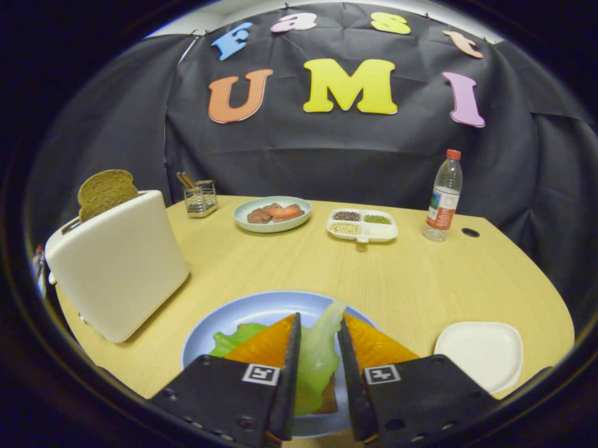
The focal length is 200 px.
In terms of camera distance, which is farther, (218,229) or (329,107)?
(329,107)

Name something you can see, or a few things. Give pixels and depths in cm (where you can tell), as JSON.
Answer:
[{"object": "bread", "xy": [328, 402]}, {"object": "blue plate", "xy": [215, 323], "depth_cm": 18.7}, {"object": "white tray", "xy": [479, 352]}, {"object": "toaster", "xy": [118, 265]}]

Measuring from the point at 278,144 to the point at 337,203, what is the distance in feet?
1.196

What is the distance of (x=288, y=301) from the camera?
0.745ft

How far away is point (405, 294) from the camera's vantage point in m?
0.242

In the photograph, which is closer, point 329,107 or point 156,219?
point 156,219

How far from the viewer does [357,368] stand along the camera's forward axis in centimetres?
6.5

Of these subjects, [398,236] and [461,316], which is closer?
[461,316]

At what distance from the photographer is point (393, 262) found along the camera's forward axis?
323 mm

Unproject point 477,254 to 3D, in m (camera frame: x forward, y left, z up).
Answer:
(0.311, -0.395, -0.079)

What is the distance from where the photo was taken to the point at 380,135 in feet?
2.045

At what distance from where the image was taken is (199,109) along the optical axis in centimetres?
72.6

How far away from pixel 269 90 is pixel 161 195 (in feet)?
2.369

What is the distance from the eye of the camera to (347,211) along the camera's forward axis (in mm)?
537

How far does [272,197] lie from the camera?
0.605 m

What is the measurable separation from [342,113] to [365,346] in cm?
78.4

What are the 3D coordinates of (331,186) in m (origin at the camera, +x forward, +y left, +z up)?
(0.751, -0.120, 0.163)

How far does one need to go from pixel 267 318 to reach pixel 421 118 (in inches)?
32.62
